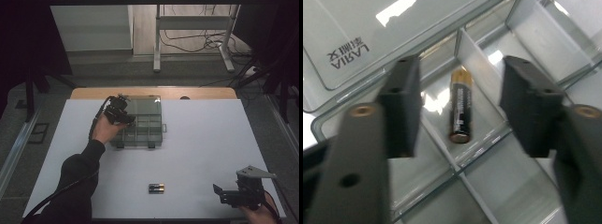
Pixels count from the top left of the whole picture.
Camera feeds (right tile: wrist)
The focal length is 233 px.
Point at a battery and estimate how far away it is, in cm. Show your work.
Location: (461, 108)
Opposite edges: (460, 143), (461, 68)
Span in the image = sqrt((461 - 460)^2 + (143 - 68)^2) = 75 px
True span: about 4.9 cm
Depth = focal length * true span / span in the image = 233 * 4.9 / 75 = 15.2 cm
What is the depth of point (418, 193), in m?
0.148
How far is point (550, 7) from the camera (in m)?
0.187
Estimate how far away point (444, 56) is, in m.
0.170
